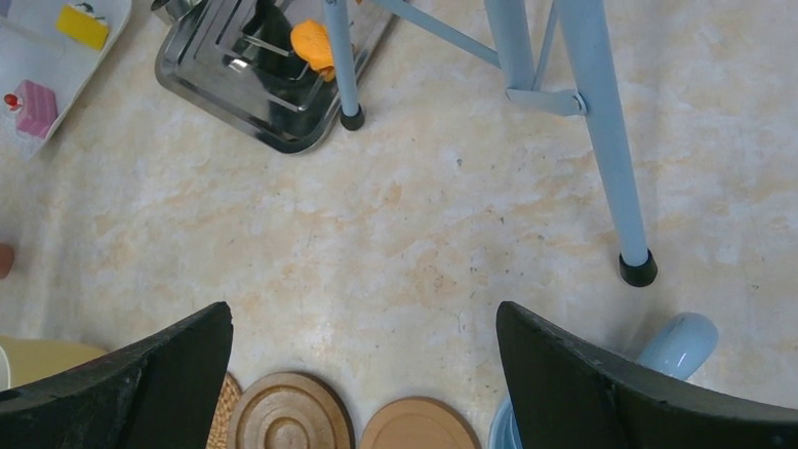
> If the yellow cup seen at (2,364) were reflected across the gripper in the camera view, which side of the gripper would it end up on, right or left?
right
> If a detector's box slid from the yellow cup seen at (2,364) onto the blue cup seen at (674,349) by mistake, did it slide left or right?
right
